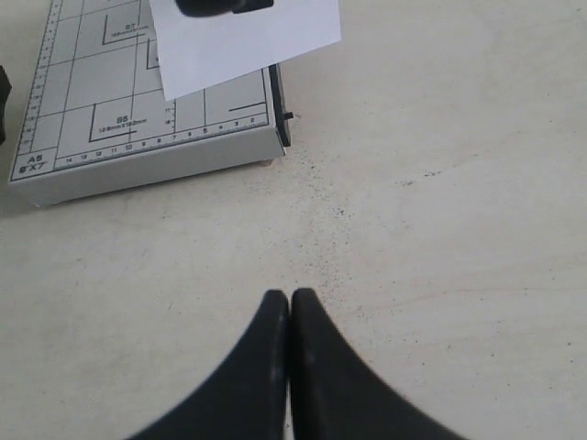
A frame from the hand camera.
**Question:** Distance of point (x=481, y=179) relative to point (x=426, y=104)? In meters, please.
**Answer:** About 0.065 m

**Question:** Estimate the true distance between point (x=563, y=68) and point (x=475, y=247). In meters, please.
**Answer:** About 0.139 m

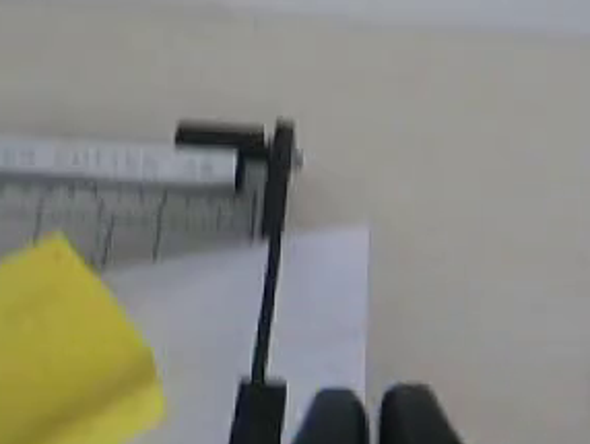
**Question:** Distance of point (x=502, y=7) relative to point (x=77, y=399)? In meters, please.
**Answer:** About 0.338 m

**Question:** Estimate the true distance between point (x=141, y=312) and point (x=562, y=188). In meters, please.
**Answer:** About 0.220 m

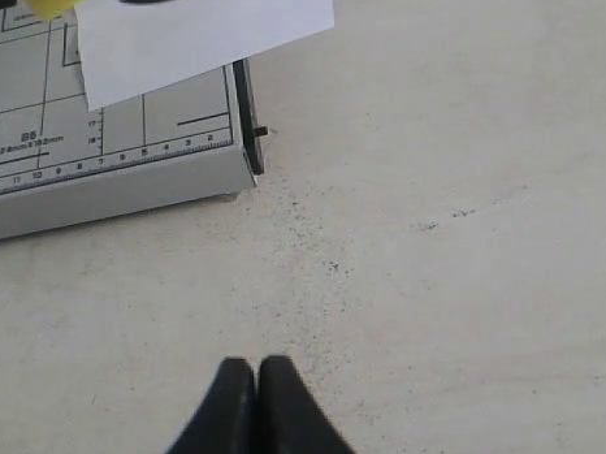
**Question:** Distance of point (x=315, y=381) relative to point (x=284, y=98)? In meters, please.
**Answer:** About 0.151 m

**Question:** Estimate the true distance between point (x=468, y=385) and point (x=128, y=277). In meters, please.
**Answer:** About 0.155 m

